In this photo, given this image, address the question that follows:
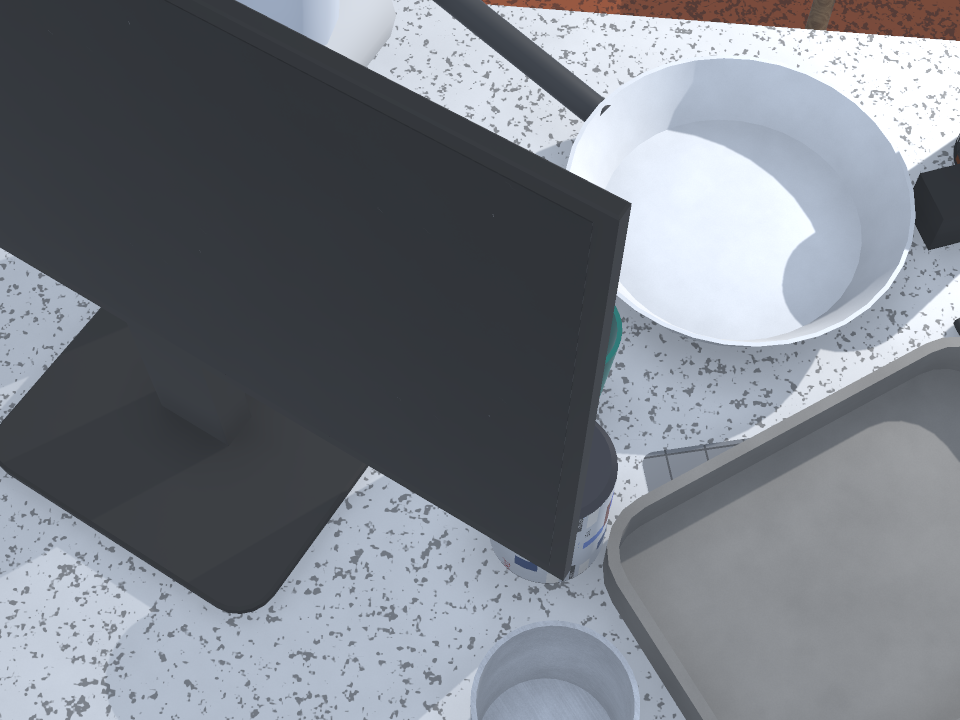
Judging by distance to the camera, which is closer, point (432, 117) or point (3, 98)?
point (432, 117)

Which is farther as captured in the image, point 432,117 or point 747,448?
point 747,448

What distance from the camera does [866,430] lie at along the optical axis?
978 mm

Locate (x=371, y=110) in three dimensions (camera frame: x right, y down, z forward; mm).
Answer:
(-37, -85, 503)

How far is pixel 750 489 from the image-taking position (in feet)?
3.143

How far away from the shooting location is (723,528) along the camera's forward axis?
94.5 cm

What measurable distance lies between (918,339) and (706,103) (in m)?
0.232

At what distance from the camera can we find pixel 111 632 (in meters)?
0.916

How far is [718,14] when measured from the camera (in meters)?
2.234

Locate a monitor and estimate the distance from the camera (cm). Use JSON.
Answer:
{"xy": [289, 293], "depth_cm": 67.3}

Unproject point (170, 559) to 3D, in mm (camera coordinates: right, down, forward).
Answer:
(-194, 125, 927)

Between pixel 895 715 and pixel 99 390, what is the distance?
546 millimetres

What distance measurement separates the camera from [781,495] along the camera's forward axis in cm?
95.6

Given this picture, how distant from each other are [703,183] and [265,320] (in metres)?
0.454

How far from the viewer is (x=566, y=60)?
1126 mm

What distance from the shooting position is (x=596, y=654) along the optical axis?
82.6 centimetres

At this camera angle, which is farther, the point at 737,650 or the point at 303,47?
the point at 737,650

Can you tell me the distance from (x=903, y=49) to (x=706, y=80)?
17.1 centimetres
